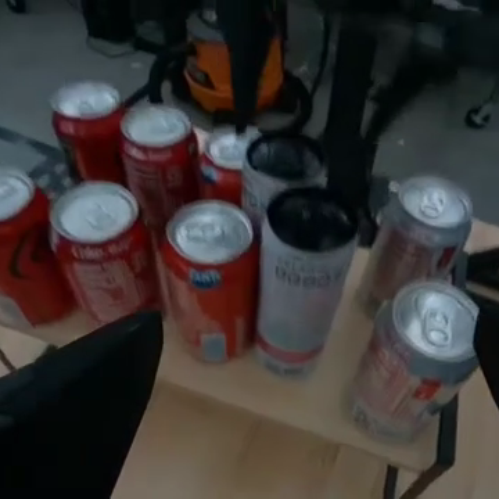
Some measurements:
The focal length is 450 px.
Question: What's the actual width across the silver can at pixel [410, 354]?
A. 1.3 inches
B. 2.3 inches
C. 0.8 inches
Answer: B. 2.3 inches

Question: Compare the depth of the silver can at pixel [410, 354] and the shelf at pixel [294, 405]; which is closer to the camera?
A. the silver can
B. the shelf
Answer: A. the silver can

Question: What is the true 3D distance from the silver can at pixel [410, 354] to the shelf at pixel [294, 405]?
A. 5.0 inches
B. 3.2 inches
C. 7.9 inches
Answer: A. 5.0 inches

